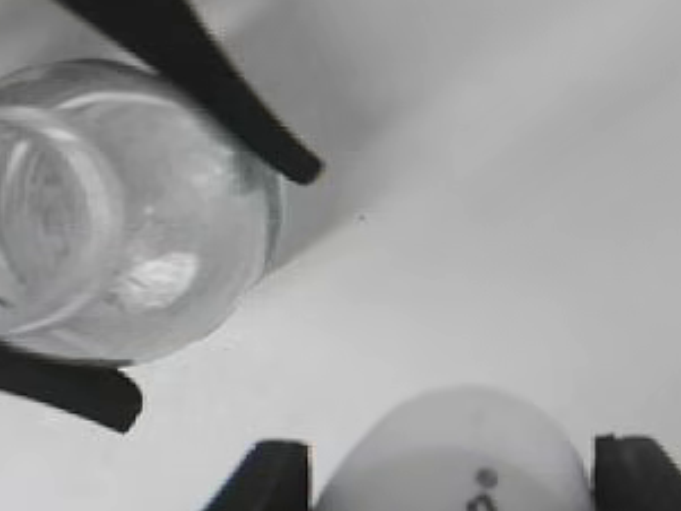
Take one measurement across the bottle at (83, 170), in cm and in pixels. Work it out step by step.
Actual size: about 5.7 cm
Edges: (35, 352), (112, 62)
Size in the image = sqrt((112 - 35)^2 + (352 - 62)^2) = 300 px
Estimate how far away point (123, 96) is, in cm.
20.5
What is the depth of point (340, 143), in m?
0.323
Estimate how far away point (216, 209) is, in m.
0.215
